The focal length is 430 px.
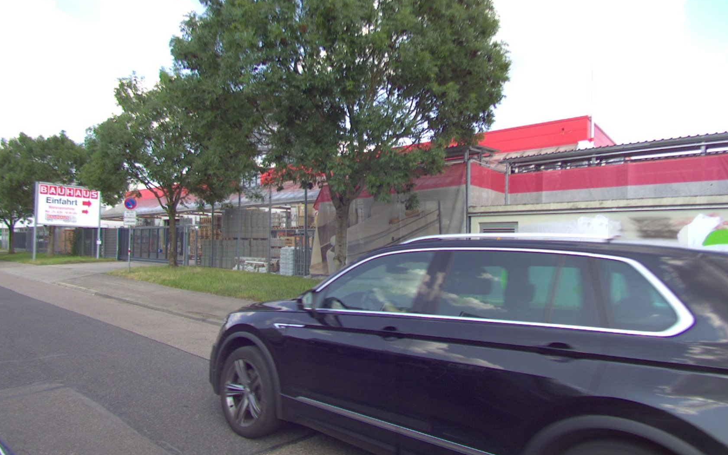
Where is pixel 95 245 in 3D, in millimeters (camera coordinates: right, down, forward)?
(-22106, 1432, 34704)

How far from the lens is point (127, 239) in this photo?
3140 centimetres

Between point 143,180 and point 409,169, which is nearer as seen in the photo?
point 409,169

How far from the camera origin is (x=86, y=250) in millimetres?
36139

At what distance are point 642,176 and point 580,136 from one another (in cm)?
1316

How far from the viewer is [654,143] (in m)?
13.5

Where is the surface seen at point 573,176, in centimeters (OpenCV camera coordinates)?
(699, -166, 1485)

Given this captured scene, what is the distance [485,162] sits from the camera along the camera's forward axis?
48.7ft

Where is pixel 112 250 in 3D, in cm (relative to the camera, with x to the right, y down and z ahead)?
(-1954, 172, 3274)

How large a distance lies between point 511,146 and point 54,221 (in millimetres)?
32171

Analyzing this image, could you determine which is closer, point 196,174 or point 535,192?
point 535,192

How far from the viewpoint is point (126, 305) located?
36.6 ft

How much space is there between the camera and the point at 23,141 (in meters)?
31.7

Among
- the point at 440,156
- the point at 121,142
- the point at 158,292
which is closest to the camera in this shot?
the point at 440,156

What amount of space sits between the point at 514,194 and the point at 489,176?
5.68 feet

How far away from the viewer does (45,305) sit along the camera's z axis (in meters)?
10.0

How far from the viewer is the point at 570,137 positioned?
25942 millimetres

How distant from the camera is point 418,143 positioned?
1165 centimetres

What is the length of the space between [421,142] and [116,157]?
1300 cm

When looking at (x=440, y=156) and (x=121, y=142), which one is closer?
(x=440, y=156)

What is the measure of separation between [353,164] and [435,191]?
16.6ft

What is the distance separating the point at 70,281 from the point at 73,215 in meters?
18.0

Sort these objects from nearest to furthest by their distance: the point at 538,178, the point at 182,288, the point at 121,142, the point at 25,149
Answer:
1. the point at 182,288
2. the point at 538,178
3. the point at 121,142
4. the point at 25,149
